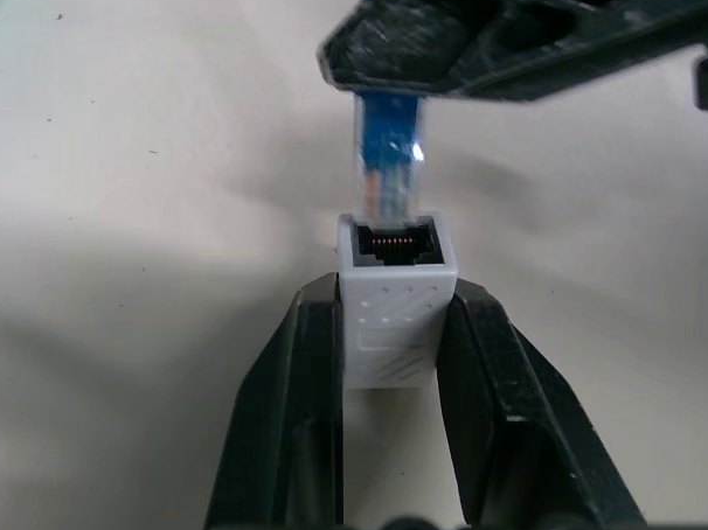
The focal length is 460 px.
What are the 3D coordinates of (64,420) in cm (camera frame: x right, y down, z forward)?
(-5.7, 3.1, 8.9)

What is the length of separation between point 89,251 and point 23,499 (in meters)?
0.052

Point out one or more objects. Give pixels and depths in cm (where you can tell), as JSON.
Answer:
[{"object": "clear plug", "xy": [386, 181]}, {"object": "tiny white boxy coupler", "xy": [394, 299], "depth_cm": 8.2}]

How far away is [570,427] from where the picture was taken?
6.1 centimetres

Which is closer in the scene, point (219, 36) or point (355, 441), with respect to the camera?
point (355, 441)

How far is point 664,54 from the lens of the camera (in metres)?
0.063

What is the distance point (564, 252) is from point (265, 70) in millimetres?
102

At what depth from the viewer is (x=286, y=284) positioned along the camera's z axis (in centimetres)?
10.7

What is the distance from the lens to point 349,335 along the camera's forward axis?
0.285ft

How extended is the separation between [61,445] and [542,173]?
133mm

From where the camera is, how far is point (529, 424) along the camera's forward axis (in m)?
0.061

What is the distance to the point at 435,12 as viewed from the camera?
63 millimetres

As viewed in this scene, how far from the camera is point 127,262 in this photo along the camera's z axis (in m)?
0.105

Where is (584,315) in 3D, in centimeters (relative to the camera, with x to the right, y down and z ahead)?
(5.5, 1.2, 11.1)

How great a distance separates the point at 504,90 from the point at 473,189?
0.199ft

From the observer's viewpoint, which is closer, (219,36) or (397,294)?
(397,294)

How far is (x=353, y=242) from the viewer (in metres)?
0.084
